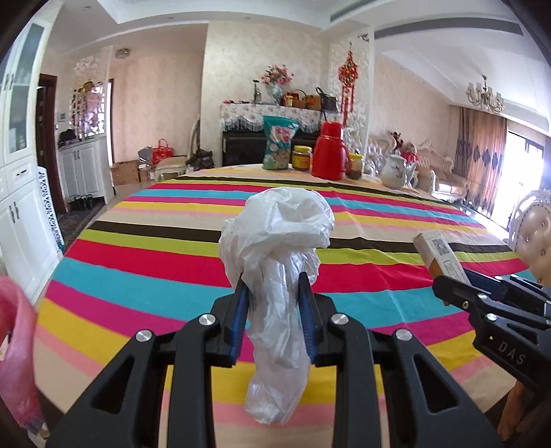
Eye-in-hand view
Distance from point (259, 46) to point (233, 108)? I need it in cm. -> 111 centimetres
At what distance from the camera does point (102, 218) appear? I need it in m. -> 0.40 metres
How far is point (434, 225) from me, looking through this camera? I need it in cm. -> 50 centimetres
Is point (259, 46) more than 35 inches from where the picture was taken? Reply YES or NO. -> YES
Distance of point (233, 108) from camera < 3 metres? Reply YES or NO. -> YES
